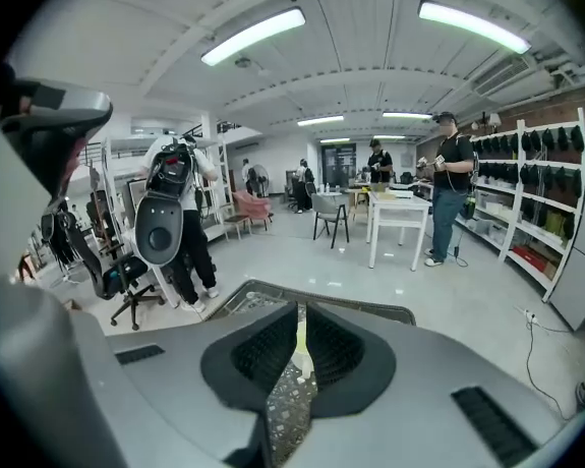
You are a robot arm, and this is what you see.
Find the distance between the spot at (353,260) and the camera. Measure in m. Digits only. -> 1.69
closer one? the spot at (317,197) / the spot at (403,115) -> spot at (317,197)
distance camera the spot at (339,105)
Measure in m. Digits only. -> 2.85
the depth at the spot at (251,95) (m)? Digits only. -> 2.35
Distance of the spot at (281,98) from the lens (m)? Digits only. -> 2.53
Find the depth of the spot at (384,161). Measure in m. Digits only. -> 2.20
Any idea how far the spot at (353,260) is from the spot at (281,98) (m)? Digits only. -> 3.41
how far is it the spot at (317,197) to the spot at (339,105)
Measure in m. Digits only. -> 2.82
